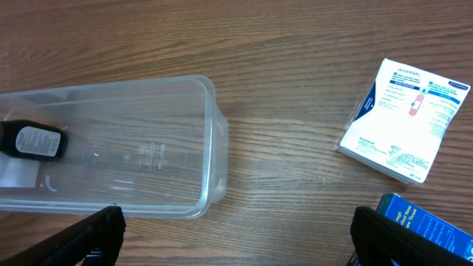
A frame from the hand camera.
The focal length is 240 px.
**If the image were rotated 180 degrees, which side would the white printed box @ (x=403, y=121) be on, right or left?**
left

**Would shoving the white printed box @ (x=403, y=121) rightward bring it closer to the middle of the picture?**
no

